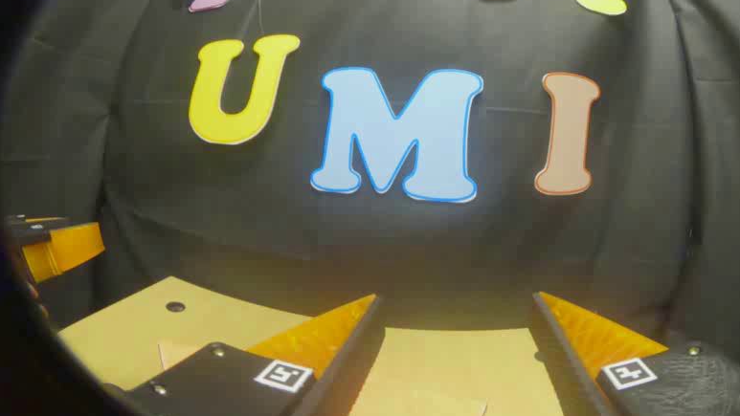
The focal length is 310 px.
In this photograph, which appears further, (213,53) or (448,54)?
(213,53)

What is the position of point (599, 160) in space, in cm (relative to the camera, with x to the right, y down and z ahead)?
(33.8, -7.4, 35.5)

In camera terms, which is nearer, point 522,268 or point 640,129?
point 640,129

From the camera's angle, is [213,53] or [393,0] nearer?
[393,0]

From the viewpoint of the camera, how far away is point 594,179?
1.204 feet

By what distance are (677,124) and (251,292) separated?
913 millimetres

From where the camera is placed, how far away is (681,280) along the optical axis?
1.107ft

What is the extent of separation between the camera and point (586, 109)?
1.063 feet

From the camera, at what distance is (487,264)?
0.465 metres

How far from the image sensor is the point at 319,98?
0.443 meters

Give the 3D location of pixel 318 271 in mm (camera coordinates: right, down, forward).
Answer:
(-102, 135, 565)

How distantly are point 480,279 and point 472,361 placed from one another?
164mm

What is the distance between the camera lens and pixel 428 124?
1.349 feet

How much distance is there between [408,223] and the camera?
0.477m

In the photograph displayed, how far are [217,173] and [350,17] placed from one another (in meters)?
0.406

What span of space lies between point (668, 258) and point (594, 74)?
405 millimetres

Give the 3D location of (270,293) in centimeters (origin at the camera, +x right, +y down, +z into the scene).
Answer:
(-23.1, 21.5, 63.6)

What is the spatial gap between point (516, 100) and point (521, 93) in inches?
0.56

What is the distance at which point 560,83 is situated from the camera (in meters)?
0.314

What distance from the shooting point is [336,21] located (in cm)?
36.6

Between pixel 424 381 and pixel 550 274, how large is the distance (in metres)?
0.287
